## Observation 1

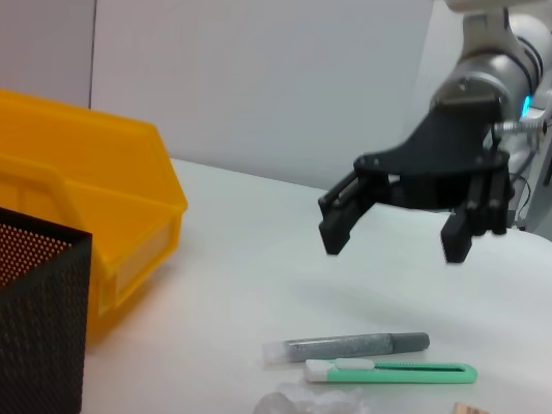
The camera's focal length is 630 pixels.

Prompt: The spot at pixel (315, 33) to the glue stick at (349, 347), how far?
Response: 43.6 centimetres

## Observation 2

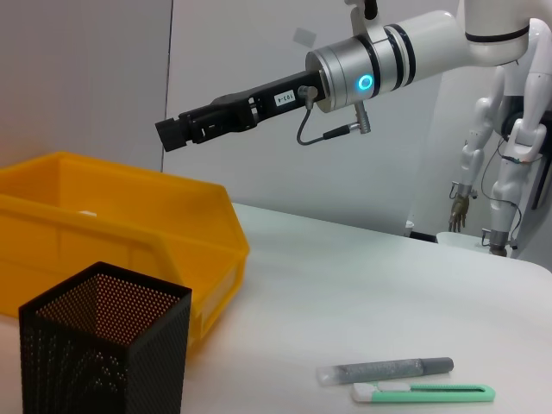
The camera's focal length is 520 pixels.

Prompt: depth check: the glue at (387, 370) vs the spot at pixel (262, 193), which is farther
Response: The spot at pixel (262, 193)

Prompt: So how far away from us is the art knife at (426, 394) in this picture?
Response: 42.8 centimetres

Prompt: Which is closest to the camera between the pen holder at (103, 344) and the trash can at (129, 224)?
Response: The pen holder

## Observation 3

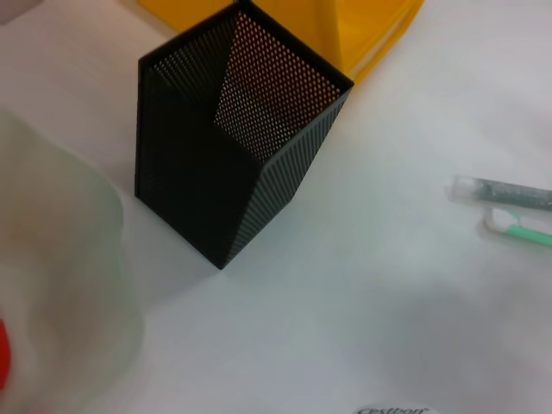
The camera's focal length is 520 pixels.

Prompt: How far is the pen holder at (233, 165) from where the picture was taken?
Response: 22.6 centimetres

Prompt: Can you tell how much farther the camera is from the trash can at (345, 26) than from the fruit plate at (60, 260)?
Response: 16.4 centimetres

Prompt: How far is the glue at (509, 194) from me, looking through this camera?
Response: 37.8 centimetres

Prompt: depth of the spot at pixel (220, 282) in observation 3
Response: 30.1 centimetres

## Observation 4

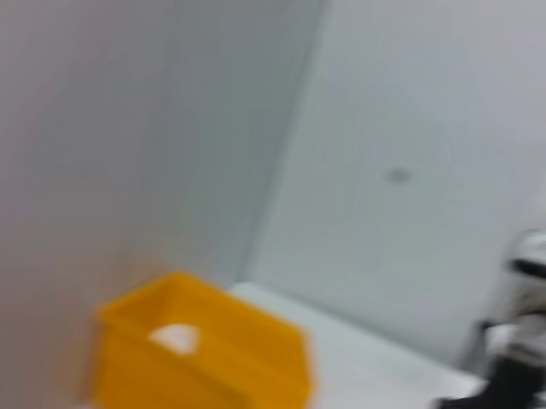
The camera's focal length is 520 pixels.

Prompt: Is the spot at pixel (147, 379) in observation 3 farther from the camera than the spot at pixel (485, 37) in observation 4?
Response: No

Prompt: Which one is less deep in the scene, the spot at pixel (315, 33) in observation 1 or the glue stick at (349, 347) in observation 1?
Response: The glue stick at (349, 347) in observation 1

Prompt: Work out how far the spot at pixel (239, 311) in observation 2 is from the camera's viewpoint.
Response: 52.6 centimetres

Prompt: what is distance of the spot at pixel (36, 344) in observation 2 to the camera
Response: 29.3 centimetres

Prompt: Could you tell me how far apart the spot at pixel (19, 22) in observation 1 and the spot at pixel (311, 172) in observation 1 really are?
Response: 39.5 centimetres

